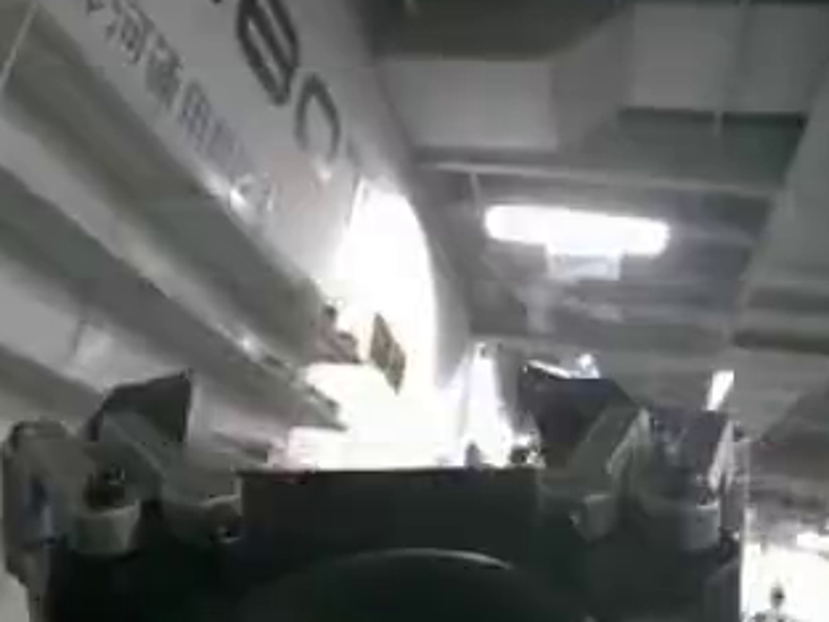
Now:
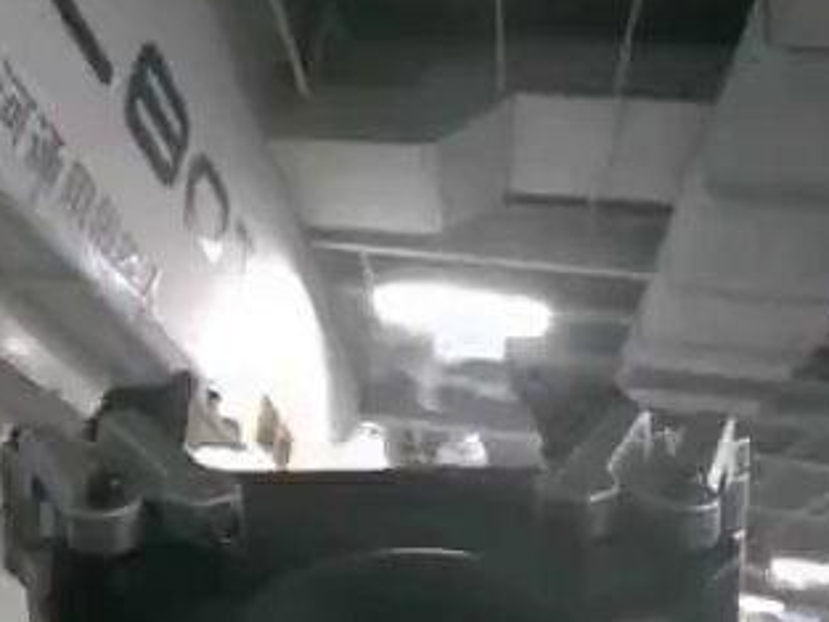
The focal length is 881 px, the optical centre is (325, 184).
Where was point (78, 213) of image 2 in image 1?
[195, 133]
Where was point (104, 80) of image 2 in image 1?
[216, 0]
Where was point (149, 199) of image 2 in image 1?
[262, 120]
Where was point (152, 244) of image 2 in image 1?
[266, 164]
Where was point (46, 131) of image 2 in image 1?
[163, 51]
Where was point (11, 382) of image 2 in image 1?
[139, 292]
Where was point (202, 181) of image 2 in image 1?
[313, 101]
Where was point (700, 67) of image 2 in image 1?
out of view
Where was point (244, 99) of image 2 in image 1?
[353, 18]
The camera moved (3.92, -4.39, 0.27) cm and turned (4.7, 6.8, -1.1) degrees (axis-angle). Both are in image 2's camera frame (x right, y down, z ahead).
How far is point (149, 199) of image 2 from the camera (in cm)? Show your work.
Match in image 1: (262, 120)
Lens distortion: small
Without the rotation = (262, 120) rotated by (-4.7, -6.8, 1.1) degrees = (156, 190)
Disparity in y = 190 − 199 = -9 px, too small to triangulate
Estimated depth ≈ 394.8 cm
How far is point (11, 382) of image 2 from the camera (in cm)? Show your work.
Match in image 1: (139, 292)
Lens distortion: small
Without the rotation = (139, 292) rotated by (-4.7, -6.8, 1.1) degrees = (20, 366)
Disparity in y = 366 − 382 = -16 px
Pixels from centre = 366 − 184 = 182 px
Depth = (focal length × move down − pixels from centre × move ahead) ÷ disparity = (881 × (-4.39) − 182 × 0.27) ÷ (-16) = (-3867.59 − 49.14) ÷ (-16) = -3916.73 ÷ (-16) = 244.8 cm
